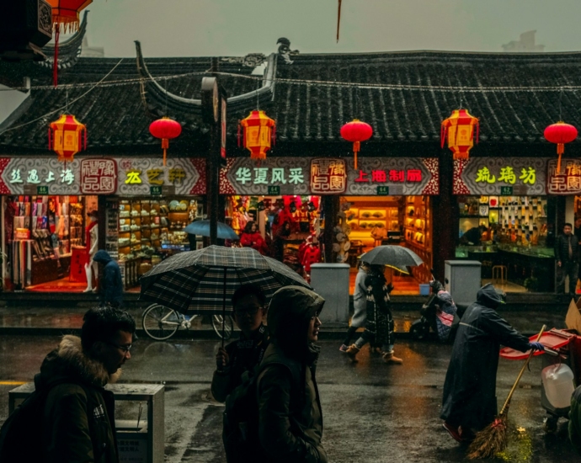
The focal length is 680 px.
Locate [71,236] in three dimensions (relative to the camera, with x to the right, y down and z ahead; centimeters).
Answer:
(-602, 13, 1870)

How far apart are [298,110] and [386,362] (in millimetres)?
8060

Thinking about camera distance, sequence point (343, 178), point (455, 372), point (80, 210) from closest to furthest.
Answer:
point (455, 372) → point (343, 178) → point (80, 210)

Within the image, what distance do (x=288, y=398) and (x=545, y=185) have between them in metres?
13.9

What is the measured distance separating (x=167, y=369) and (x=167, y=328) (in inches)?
93.7

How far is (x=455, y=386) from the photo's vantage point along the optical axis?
688cm

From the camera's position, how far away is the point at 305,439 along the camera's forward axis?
3.21 m

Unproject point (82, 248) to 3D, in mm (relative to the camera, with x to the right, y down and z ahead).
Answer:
(-5313, 442, 17438)

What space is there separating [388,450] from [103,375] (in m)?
4.40

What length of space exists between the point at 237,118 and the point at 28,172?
16.8 feet

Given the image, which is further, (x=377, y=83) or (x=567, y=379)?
(x=377, y=83)

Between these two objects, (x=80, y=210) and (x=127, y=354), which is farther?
(x=80, y=210)

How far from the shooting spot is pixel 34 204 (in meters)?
17.3

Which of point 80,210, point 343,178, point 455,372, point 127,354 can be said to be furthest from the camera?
point 80,210

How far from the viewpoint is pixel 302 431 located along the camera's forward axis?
10.5 feet

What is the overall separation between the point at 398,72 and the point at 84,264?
32.5 feet

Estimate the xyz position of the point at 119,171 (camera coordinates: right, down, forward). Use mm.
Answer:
(-4018, -1412, 15977)

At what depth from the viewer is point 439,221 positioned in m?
16.1

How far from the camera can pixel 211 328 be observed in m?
12.9

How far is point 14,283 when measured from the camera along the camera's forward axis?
16688 mm

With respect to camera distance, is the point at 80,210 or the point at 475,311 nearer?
the point at 475,311

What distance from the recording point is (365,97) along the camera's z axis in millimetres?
17547

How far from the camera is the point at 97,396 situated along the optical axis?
9.86 ft
